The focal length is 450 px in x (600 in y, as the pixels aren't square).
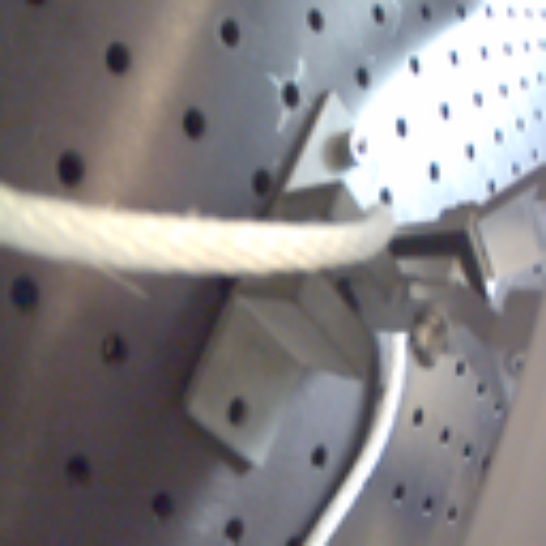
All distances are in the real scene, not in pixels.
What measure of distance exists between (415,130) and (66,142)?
0.432 ft

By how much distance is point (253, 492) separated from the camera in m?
0.127

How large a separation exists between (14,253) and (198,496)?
2.66 inches

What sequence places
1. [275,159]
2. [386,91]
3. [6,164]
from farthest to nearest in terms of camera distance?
1. [386,91]
2. [275,159]
3. [6,164]

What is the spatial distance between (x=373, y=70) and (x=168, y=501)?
0.424ft

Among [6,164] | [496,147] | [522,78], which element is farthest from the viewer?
[522,78]

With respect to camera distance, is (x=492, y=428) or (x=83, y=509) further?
(x=492, y=428)

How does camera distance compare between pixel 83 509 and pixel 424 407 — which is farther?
pixel 424 407

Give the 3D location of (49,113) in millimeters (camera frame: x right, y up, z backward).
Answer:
(-53, 28, -92)

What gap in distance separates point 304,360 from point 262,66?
0.066 metres

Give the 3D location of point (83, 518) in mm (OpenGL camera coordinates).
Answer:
(-48, -45, -98)

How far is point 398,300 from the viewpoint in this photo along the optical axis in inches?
4.56

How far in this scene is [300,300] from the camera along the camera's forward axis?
0.331 ft

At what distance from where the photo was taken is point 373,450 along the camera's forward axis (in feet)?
0.490

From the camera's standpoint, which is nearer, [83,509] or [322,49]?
[83,509]

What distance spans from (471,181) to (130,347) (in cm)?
16.6

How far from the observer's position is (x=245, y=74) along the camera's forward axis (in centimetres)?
12.4

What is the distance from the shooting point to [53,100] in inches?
3.65

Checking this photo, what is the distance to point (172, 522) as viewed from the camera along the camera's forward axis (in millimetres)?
112

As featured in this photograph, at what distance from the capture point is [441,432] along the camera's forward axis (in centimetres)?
19.4

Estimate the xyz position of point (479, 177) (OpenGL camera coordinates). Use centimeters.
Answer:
(10.0, 3.7, -20.4)

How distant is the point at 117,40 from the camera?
0.333 feet
